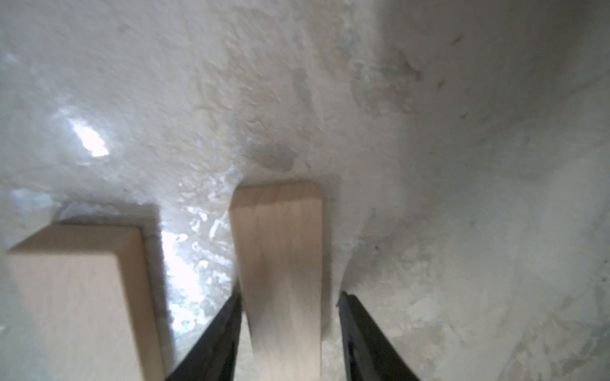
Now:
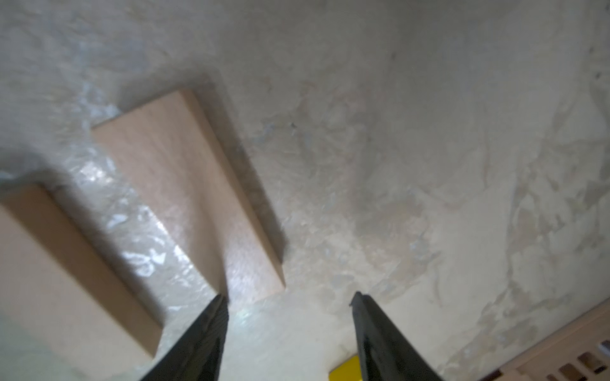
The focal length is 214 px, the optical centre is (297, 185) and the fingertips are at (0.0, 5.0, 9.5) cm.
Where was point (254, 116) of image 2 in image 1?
[350, 232]
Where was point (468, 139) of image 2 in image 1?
[498, 296]
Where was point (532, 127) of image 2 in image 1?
[547, 302]
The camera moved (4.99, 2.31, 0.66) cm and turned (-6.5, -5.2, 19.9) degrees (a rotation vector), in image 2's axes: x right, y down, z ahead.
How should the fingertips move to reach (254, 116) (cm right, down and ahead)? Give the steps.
Same point in image 1: (350, 232)
Lens distortion: small
Without the rotation = (350, 232) rotated by (6.5, 5.2, -19.9) degrees = (379, 184)
Shift in x = 379 − 254 = 125 px
Pixels from centre = 379 − 297 = 82 px
Depth = (focal length × move right − pixels from centre × move ahead) / shift = (214 × 4.99 − 82 × 0.66) / 125 = (1067.86 − 54.12) / 125 = 1013.74 / 125 = 8.1 cm
Right of the camera = (x − centre x) × depth / focal length = (254 − 297) × 8.1 / 214 = -1.6 cm
Down from the camera = (y − centre y) × depth / focal length = (116 − 185) × 8.1 / 214 = -2.6 cm
Offset = (right, down, depth) − fingertips = (-1.6, -2.6, 8.1) − (0.0, 5.0, 9.5) = (-1.6, -7.6, -1.4) cm
Between the fingers? no
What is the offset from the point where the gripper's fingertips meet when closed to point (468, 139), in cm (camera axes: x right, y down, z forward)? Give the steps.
Same point in image 1: (498, 296)
Lens distortion: small
Without the rotation = (498, 296) rotated by (6.5, 5.2, -19.9) degrees = (554, 195)
Shift in x = 554 − 468 = 86 px
Pixels from centre = 554 − 297 = 257 px
Depth = (focal length × move right − pixels from centre × move ahead) / shift = (214 × 4.99 − 257 × 0.66) / 86 = (1067.86 − 169.62) / 86 = 898.24 / 86 = 10.4 cm
Right of the camera ≈ 8.3 cm
Down from the camera ≈ -2.1 cm
Offset = (right, down, depth) − fingertips = (8.3, -2.1, 10.4) − (0.0, 5.0, 9.5) = (8.3, -7.1, 0.9) cm
Between the fingers? no
